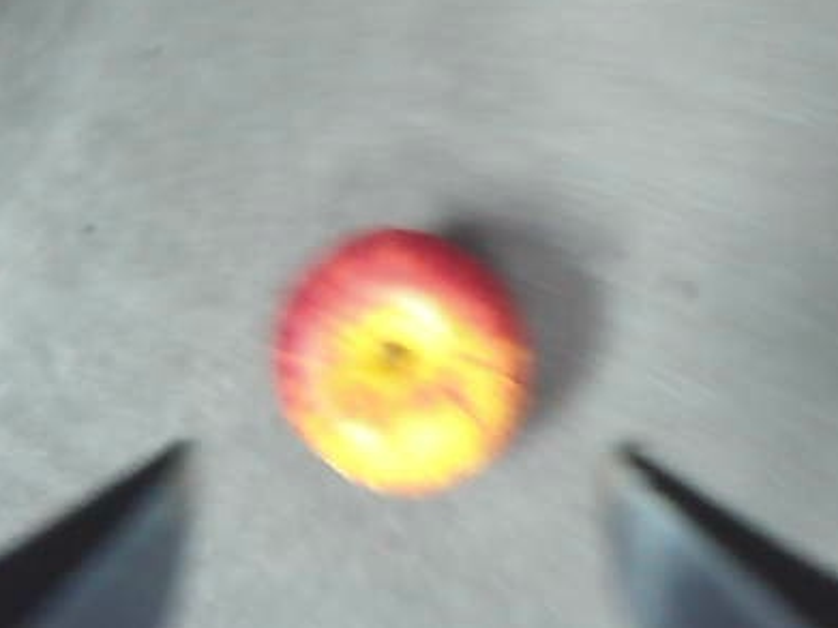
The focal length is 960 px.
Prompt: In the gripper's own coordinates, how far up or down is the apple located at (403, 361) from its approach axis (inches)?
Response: 2.0 inches down

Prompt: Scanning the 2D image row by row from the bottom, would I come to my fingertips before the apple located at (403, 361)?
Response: yes

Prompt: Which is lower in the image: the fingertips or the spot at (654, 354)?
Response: the fingertips

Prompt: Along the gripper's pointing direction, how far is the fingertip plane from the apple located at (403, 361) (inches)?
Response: approx. 5.2 inches

